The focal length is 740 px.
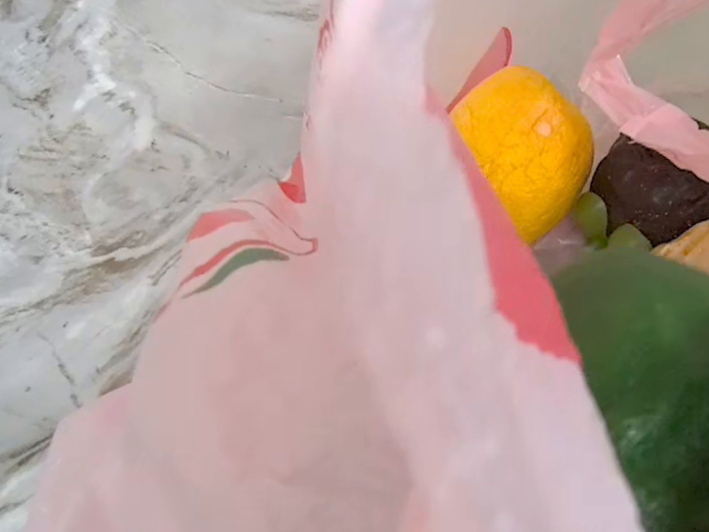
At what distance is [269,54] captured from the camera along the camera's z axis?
0.422 metres

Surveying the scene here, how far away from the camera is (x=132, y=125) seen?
0.398 meters

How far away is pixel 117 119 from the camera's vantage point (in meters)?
0.401

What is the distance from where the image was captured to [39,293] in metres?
0.339

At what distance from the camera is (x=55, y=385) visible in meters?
0.310

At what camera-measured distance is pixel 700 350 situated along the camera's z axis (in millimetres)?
114

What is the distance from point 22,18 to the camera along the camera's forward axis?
0.458 m

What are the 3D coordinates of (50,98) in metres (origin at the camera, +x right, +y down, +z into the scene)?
(-0.151, -0.077, 0.416)

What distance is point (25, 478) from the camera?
28.8cm

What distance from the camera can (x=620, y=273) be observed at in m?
0.128
